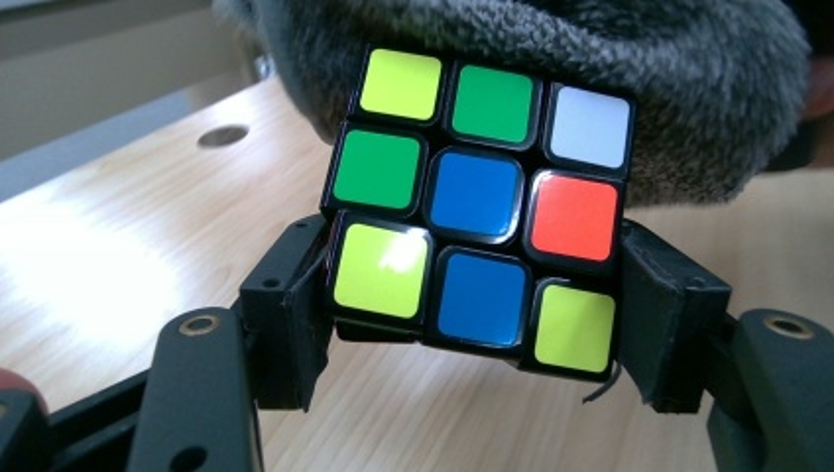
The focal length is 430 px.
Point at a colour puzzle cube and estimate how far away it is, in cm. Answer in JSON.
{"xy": [478, 172], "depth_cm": 8.4}
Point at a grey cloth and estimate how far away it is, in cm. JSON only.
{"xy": [705, 56], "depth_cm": 10.2}
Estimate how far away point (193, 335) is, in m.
0.068
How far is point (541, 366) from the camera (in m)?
0.081
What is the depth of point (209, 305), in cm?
24.4
